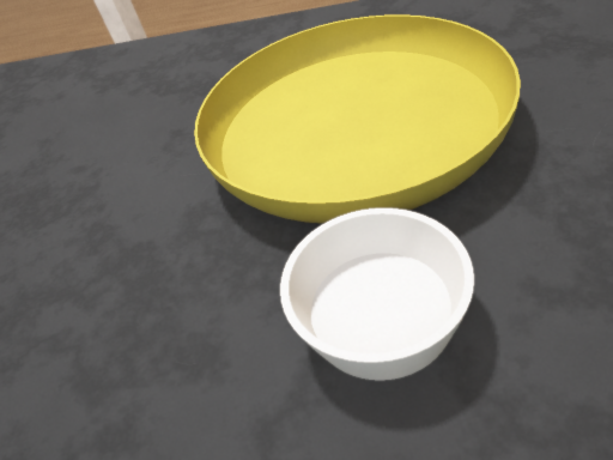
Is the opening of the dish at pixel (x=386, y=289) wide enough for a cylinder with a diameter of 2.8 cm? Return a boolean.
true
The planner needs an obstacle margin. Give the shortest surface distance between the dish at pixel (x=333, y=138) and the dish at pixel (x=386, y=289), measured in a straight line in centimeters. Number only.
0.5
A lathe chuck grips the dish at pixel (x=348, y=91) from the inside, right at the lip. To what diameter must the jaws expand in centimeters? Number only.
14.7
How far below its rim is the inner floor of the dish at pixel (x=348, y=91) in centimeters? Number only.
1.8
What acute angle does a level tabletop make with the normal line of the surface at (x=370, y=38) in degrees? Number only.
25
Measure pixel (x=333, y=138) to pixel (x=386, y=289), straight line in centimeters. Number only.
9.4
